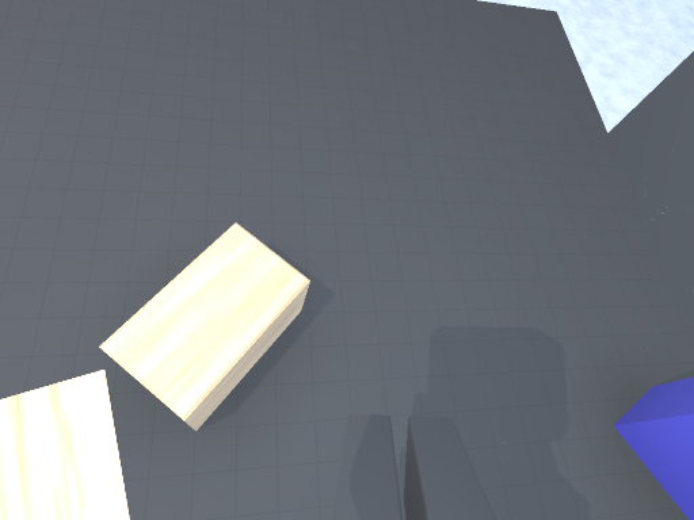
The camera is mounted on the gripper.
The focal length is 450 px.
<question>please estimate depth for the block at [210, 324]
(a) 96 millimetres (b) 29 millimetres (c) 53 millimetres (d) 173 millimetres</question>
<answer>d</answer>
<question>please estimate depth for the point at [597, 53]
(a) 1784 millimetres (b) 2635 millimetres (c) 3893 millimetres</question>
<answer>a</answer>
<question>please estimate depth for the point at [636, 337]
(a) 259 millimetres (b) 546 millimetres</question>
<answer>a</answer>
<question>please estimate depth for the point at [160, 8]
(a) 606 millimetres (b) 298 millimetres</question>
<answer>b</answer>
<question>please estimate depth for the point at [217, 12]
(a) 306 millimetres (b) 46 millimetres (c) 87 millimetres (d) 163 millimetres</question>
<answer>a</answer>
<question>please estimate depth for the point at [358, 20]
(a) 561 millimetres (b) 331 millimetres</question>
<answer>b</answer>
